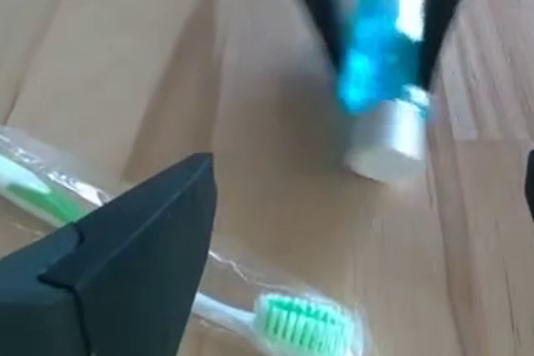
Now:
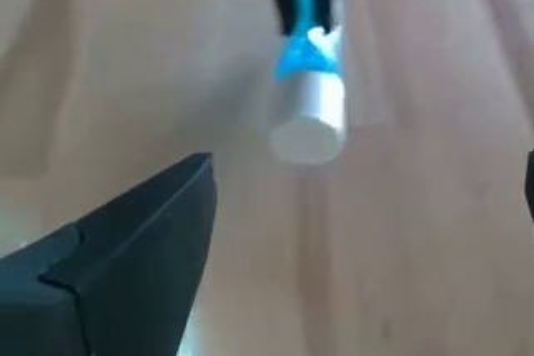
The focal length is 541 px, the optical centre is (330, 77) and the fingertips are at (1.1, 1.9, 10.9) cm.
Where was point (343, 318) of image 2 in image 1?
[493, 323]
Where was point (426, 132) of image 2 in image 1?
out of view
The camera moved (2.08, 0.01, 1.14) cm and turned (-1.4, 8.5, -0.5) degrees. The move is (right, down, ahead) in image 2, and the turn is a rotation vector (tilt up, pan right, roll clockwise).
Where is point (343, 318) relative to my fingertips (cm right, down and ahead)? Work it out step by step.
Match in image 1: (493, 323)
Lens distortion: small
With the camera's turn undone = (493, 323) rotated by (1.4, -8.5, 0.5) degrees = (405, 301)
Parallax in x = 405 − 343 = 62 px
Pixels from centre = 405 − 330 = 75 px
Depth = (focal length × move right − pixels from centre × move ahead) / parallax = (541 × 2.08 − 75 × 1.14) / 62 = (1125.28 − 85.5) / 62 = 1039.78 / 62 = 16.8 cm
Right of the camera = (x − centre x) × depth / focal length = (343 − 330) × 16.8 / 541 = 0.4 cm
Down from the camera = (y − centre y) × depth / focal length = (318 − 77) × 16.8 / 541 = 7.5 cm
Offset = (right, down, depth) − fingertips = (0.4, 7.5, 16.8) − (1.1, 1.9, 10.9) = (-0.7, 5.6, 5.9) cm
Is that point where the fingertips would close? no
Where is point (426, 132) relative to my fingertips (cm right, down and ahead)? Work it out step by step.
Match in image 1: out of view, so can't triangulate
Depth ≈ 20.9 cm
Right of the camera = (x − centre x) × depth / focal length = (426 − 330) × 20.9 / 541 = 3.7 cm
Down from the camera = (y − centre y) × depth / focal length = (132 − 77) × 20.9 / 541 = 2.1 cm
Offset = (right, down, depth) − fingertips = (3.7, 2.1, 20.9) − (1.1, 1.9, 10.9) = (2.6, 0.2, 10.0) cm
Is that point where the fingertips would close? no
